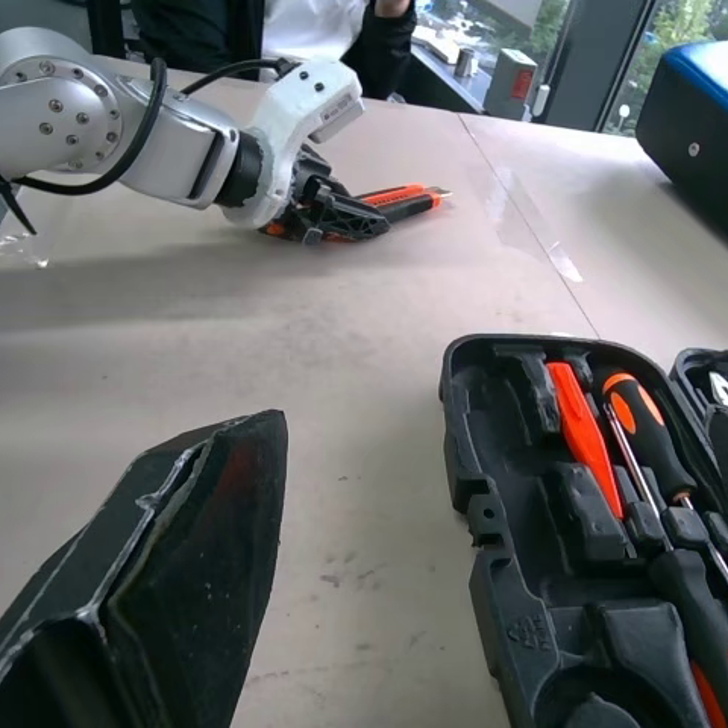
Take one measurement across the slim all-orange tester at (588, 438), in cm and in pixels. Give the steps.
Real span: about 2.0 cm
Opposite edges: (567, 447), (601, 434)
Apparent span = sqrt((601 - 567)^2 + (447 - 434)^2) = 36 px
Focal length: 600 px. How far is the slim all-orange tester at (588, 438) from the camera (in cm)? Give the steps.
Distance from the camera = focal length * real span / apparent span = 600 * 2.0 / 36 = 33.3 cm
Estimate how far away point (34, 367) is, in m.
0.298
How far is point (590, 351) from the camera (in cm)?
35.5
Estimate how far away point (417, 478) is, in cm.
29.3
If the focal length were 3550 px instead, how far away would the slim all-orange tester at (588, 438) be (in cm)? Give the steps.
Distance from the camera = focal length * real span / apparent span = 3550 * 2.0 / 36 = 197.2 cm
